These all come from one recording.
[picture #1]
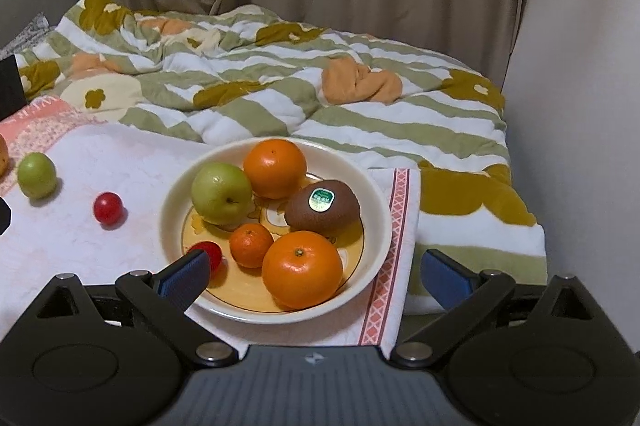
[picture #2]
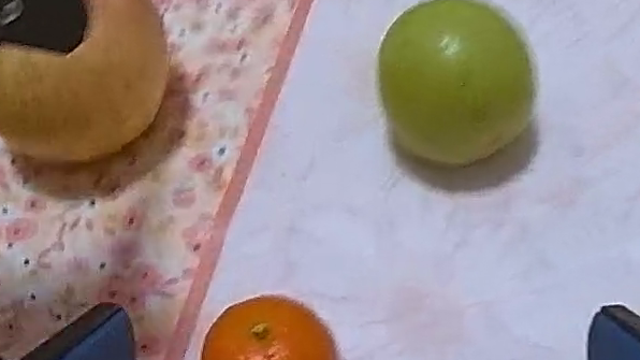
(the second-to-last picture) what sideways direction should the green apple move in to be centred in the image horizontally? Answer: Right
